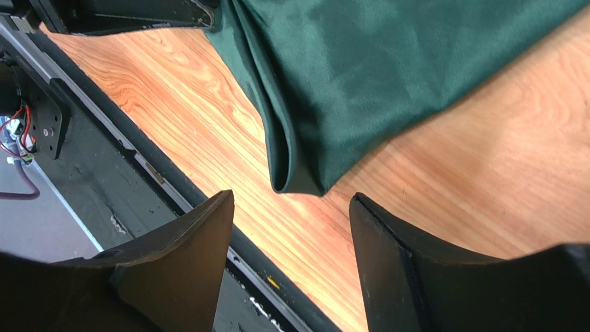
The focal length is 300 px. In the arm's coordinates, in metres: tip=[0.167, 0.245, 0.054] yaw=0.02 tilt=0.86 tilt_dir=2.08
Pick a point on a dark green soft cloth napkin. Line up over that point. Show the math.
Dark green soft cloth napkin: at (349, 67)
Where the gripper would land: (321, 184)
Error right in the picture ≈ 0.015 m
Error up in the picture ≈ 0.068 m
Picture right, in the arm's axes = (cos(yaw), sin(yaw)) = (cos(0.02), sin(0.02)) = (1.000, 0.020)
Picture up, in the arm's axes = (-sin(yaw), cos(yaw)) = (-0.020, 1.000)
Move = error right × picture right + error up × picture up = 0.015 × (1.000, 0.020) + 0.068 × (-0.020, 1.000) = (0.014, 0.068) m
Target = tip + move = (0.167, 0.245) + (0.014, 0.068) = (0.181, 0.313) m
Distance to move = √(0.014² + 0.068²) = 0.069 m
Lined up to begin with (within 0.02 m)? 0.069 ≥ 0.02, so no
